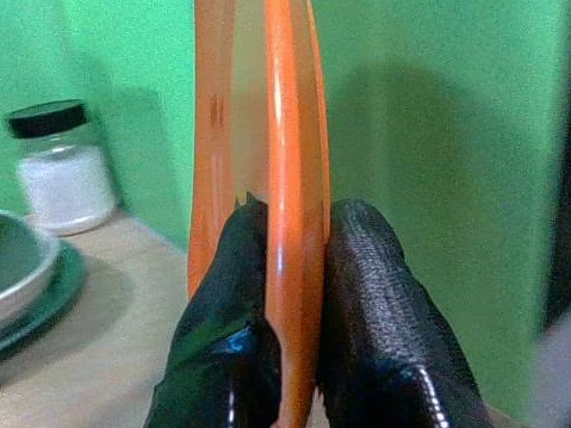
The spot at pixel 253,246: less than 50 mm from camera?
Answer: no
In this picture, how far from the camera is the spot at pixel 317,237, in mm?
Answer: ~72 mm
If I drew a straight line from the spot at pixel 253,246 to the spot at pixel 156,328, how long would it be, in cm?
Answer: ~33.5 cm
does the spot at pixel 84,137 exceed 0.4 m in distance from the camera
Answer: yes
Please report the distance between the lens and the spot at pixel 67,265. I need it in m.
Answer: ~0.434 m
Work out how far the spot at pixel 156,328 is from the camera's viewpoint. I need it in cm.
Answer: ~37.9 cm
